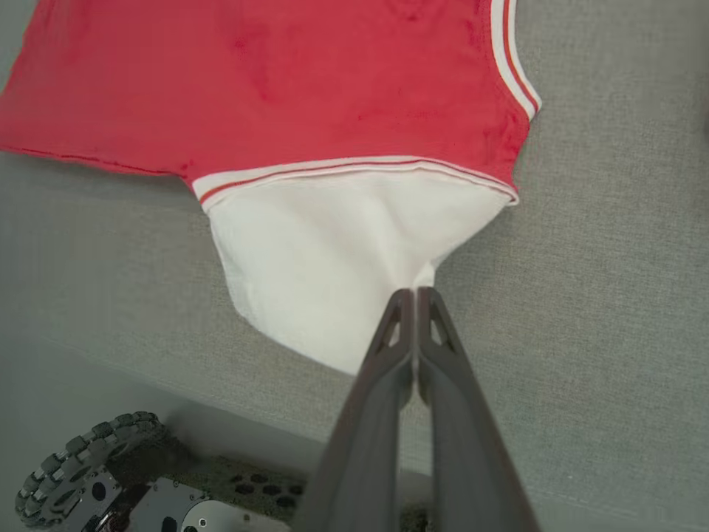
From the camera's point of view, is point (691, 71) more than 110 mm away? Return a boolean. true
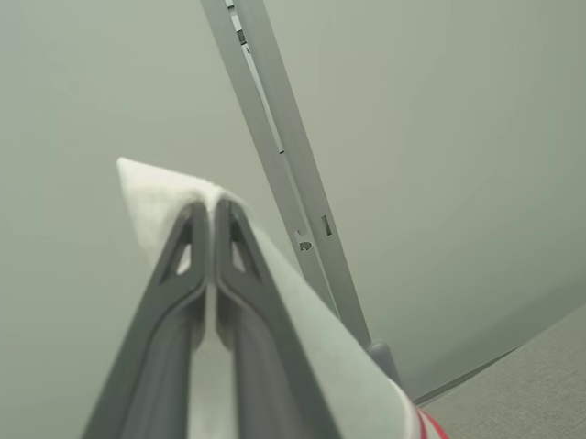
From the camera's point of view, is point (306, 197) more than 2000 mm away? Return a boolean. false
